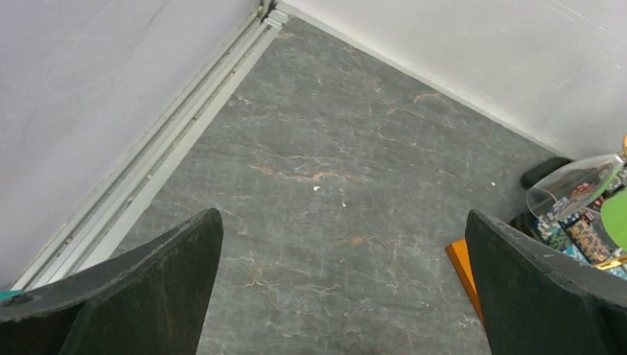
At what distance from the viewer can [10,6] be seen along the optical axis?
321mm

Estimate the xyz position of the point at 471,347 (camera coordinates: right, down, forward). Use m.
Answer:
(0.217, 0.234, 0.553)

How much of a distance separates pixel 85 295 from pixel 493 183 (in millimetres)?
720

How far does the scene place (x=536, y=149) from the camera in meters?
0.775

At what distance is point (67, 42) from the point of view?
1.298 ft

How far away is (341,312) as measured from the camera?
53.8 centimetres

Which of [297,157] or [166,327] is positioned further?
[297,157]

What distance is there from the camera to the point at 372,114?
0.713 meters

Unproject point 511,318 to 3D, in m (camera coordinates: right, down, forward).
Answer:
(0.052, 0.037, 0.105)

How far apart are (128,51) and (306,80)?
0.979 feet

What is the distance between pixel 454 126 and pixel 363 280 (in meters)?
0.357

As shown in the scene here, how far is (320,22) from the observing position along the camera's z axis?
2.607ft

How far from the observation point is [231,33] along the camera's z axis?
748mm

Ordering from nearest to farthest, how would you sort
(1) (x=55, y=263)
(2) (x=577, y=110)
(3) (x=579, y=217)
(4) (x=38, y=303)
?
(4) (x=38, y=303) → (1) (x=55, y=263) → (3) (x=579, y=217) → (2) (x=577, y=110)

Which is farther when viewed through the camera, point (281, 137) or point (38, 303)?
point (281, 137)

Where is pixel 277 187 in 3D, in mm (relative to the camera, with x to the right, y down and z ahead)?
(-50, 14, 603)

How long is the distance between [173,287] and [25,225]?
0.463 metres

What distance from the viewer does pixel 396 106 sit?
0.737 m

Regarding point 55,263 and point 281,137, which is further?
point 281,137

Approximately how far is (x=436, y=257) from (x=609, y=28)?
0.452 m

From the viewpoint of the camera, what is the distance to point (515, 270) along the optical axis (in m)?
0.102

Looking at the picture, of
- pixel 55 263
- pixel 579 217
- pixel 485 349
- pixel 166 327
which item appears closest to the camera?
pixel 166 327

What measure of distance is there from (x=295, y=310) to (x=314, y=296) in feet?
0.099
